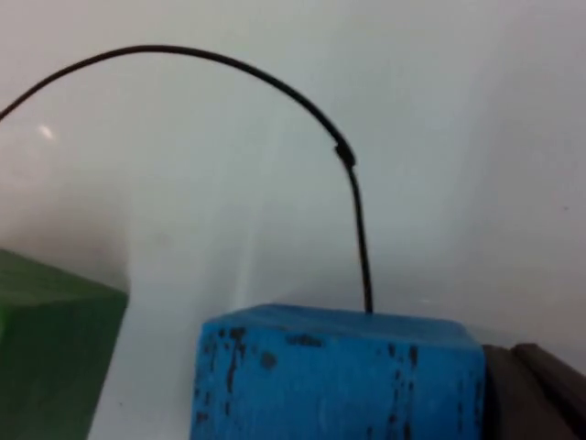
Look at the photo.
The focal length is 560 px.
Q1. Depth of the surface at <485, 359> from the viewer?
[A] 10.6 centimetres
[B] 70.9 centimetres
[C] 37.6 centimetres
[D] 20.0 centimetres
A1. A

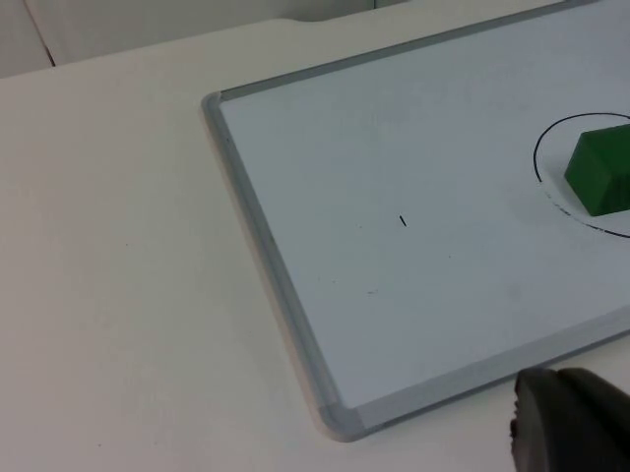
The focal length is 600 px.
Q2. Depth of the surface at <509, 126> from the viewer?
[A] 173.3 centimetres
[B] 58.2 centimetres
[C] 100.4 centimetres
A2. B

